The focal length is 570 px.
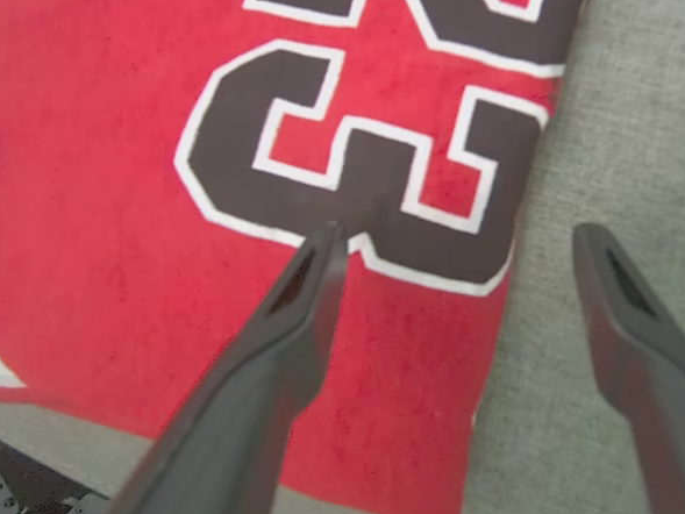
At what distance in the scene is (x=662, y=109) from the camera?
0.122 meters

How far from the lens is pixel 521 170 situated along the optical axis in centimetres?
12.1

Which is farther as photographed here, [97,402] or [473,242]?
[97,402]

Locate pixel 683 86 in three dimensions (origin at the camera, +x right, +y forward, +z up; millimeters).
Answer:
(80, 120, 40)

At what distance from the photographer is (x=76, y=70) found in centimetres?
15.4

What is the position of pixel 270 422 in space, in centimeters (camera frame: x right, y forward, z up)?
(-0.9, 7.9, -2.1)

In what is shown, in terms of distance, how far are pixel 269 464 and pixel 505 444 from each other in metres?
0.087

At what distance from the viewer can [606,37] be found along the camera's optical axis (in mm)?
126

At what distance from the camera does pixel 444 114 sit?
0.121m

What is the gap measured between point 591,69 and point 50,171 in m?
0.139

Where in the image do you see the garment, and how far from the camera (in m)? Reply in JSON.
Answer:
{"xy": [58, 141], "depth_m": 0.158}

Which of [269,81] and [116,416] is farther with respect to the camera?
[116,416]

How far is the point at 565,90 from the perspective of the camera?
0.131 meters

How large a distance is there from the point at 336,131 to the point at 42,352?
0.104 metres

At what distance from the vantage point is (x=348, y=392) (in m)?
0.148

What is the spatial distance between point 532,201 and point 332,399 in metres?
0.070

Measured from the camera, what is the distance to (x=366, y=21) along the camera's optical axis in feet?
0.415

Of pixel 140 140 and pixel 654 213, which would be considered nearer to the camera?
pixel 654 213
